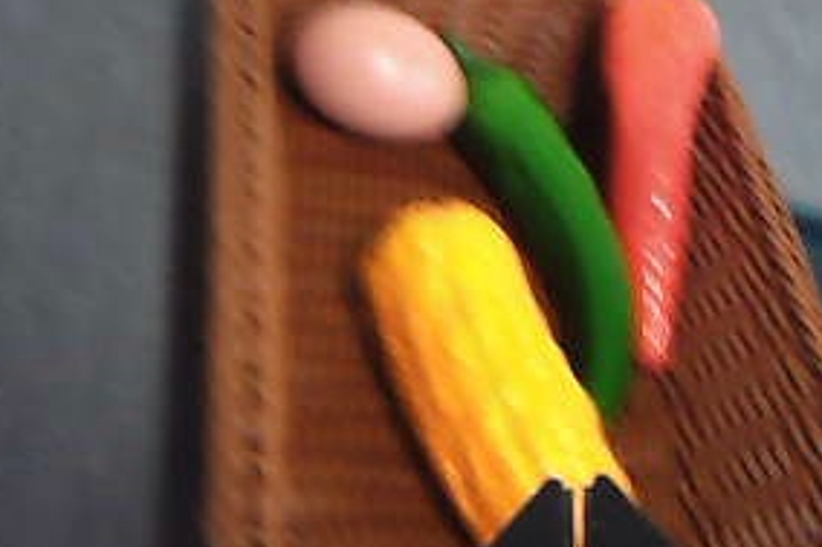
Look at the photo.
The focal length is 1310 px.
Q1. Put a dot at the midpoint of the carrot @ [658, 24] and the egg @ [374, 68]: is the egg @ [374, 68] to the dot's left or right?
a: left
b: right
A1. a

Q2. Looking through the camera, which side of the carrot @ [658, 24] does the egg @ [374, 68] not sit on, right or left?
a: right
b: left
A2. a

